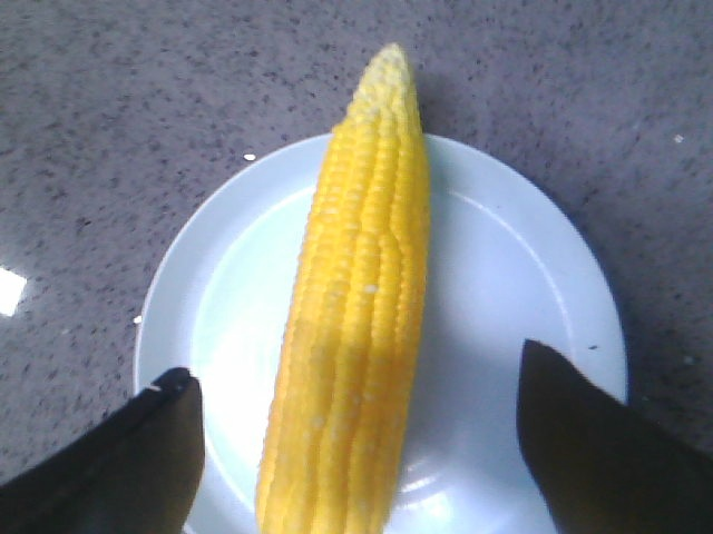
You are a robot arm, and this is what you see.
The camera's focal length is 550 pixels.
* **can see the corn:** Y
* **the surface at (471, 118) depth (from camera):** 23.0 cm
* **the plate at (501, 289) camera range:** 21.3 cm
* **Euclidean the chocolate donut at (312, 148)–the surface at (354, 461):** Chocolate donut not visible
